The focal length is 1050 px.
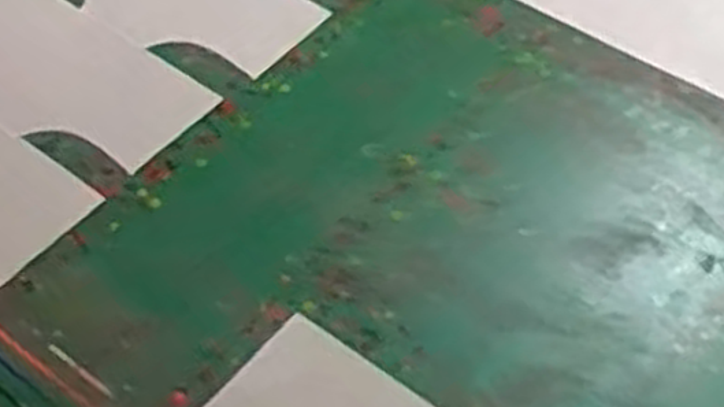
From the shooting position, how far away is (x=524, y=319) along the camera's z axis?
0.812m

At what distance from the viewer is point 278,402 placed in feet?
2.479

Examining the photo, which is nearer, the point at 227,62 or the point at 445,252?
the point at 445,252

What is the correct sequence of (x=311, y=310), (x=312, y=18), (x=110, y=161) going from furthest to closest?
(x=312, y=18)
(x=110, y=161)
(x=311, y=310)

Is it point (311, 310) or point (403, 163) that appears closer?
point (311, 310)

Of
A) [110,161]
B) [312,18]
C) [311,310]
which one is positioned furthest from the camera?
[312,18]

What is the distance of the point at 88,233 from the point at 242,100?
19.0cm

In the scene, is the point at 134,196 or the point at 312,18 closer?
the point at 134,196

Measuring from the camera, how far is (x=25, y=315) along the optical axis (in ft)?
2.643

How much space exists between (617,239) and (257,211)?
0.294m

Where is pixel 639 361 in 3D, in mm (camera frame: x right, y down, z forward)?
(205, 116, 787)

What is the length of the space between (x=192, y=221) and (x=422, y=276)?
193 millimetres

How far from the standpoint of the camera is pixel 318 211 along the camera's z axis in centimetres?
86.5

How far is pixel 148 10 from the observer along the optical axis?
101.8 cm

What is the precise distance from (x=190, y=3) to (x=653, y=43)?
447 mm

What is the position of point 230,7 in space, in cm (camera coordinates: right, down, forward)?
(-12.8, -19.1, 101.3)

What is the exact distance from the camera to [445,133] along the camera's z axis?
0.925 m

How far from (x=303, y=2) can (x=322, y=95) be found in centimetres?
11.4

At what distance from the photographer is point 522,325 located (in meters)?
0.810

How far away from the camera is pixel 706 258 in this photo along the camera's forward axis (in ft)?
2.751

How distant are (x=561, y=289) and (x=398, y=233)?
13.7cm

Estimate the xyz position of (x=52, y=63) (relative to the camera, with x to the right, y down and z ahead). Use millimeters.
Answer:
(-288, -130, 963)

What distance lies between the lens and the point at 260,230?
850 mm
